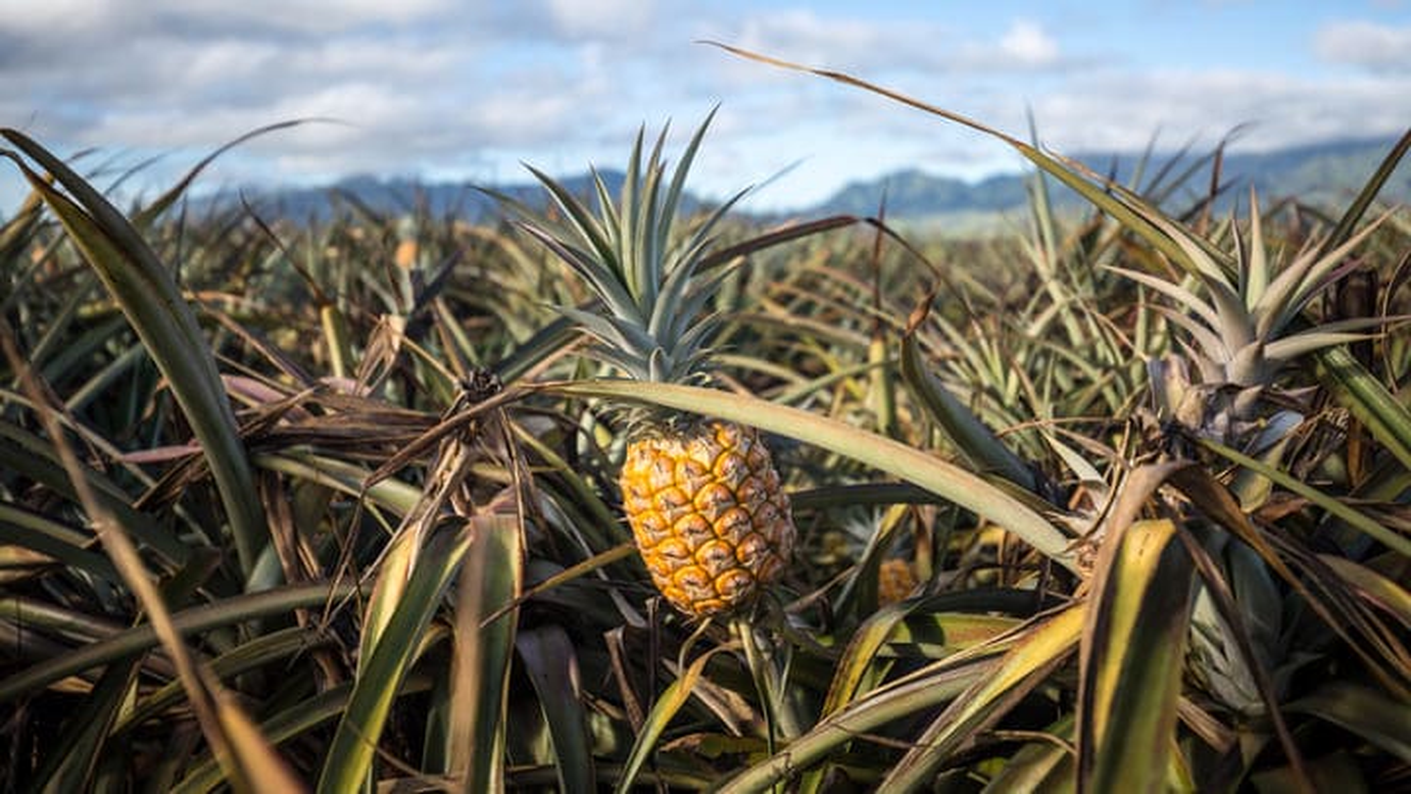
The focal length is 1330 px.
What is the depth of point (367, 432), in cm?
150.9
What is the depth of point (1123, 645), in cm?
96.5
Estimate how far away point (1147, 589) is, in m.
0.987
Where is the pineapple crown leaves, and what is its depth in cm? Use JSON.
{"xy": [1251, 297], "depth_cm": 115.5}
